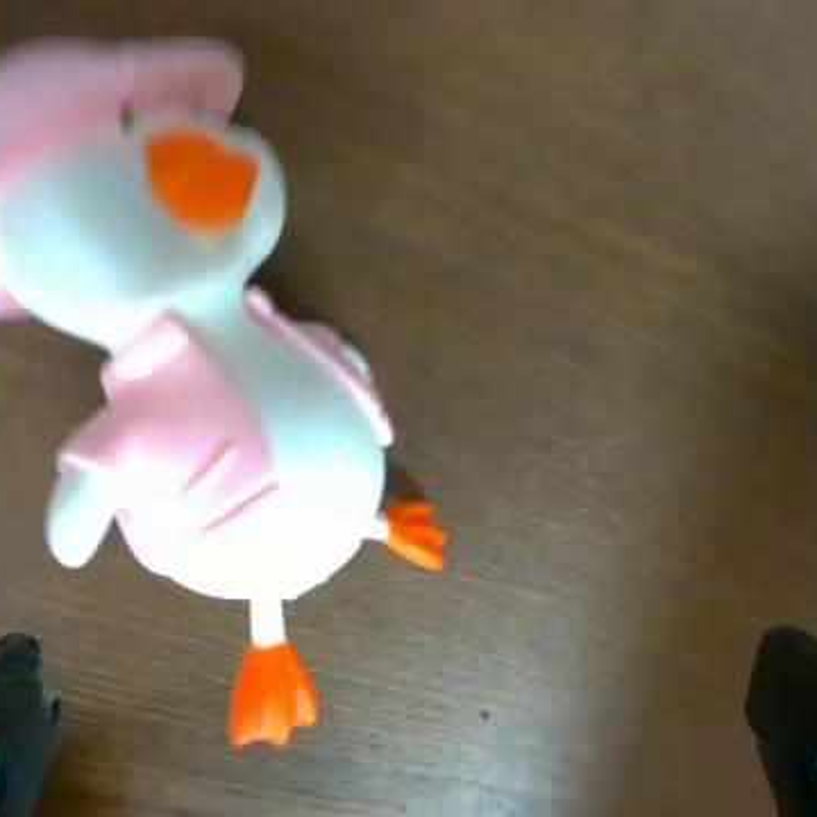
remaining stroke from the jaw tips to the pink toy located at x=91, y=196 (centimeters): 5
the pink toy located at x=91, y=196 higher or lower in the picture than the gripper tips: higher
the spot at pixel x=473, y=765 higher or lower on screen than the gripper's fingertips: lower
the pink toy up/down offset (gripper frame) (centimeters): up 5
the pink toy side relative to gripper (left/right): left
